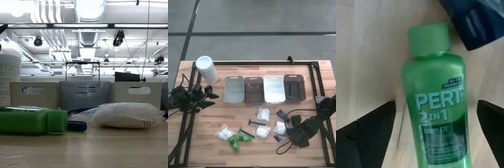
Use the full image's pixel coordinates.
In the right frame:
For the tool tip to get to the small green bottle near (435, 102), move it 0 inches left, 1 inch up and 1 inch back.
